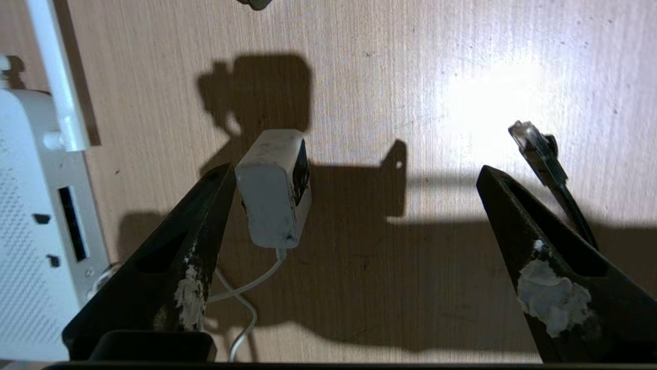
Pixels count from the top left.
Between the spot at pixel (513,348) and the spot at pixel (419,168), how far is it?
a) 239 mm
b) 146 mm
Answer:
b) 146 mm
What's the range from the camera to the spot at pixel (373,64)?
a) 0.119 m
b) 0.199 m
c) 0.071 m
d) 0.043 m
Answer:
b) 0.199 m
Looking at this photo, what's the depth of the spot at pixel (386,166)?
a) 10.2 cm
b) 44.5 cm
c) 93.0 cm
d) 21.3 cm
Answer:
d) 21.3 cm
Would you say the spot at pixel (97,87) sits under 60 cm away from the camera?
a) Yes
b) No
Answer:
a) Yes
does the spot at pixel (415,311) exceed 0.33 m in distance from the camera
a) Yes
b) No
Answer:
b) No
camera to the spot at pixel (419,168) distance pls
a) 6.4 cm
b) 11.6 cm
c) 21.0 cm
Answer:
c) 21.0 cm
